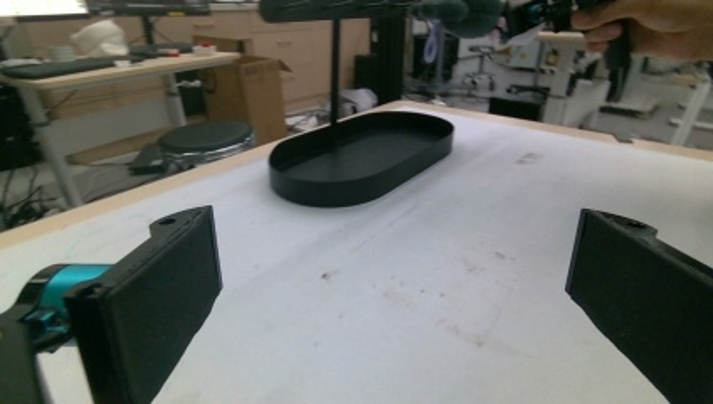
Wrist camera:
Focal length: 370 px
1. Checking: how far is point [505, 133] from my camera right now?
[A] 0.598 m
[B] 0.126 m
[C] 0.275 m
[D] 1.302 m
[A] 0.598 m
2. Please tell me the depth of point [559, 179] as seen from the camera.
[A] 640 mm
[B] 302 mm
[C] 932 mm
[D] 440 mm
[D] 440 mm
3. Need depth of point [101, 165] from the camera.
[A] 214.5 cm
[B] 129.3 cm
[A] 214.5 cm
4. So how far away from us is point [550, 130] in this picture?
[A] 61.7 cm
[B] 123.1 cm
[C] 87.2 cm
[A] 61.7 cm
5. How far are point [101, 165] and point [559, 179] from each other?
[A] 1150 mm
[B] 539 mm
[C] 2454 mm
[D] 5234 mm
[C] 2454 mm
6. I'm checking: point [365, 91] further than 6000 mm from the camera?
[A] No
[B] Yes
[A] No
